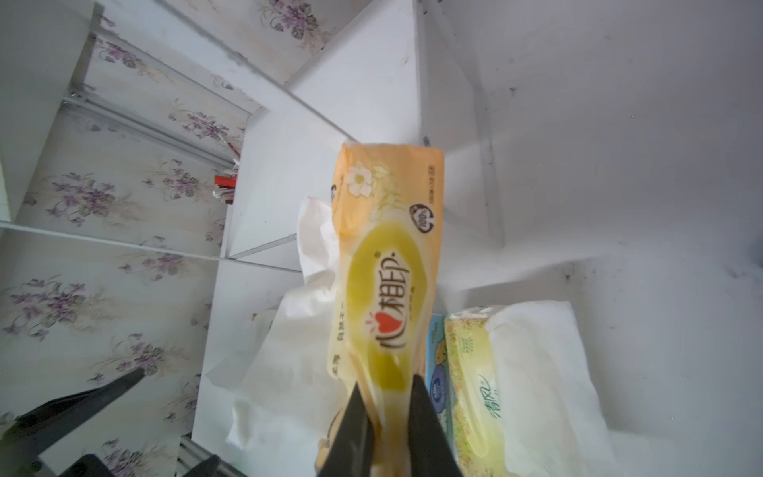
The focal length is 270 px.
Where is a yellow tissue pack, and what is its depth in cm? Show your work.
Pixel: (478, 428)
Endpoints: (455, 398), (497, 391)
Apparent size = sqrt((497 - 455)**2 + (398 - 391)**2) = 43 px
Real size ~ 3.9 cm
Distance = focal length * real size / apparent size = 270 * 3.9 / 43 = 24.5 cm
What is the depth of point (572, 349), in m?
0.20
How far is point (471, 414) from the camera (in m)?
0.24
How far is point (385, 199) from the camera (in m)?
0.09
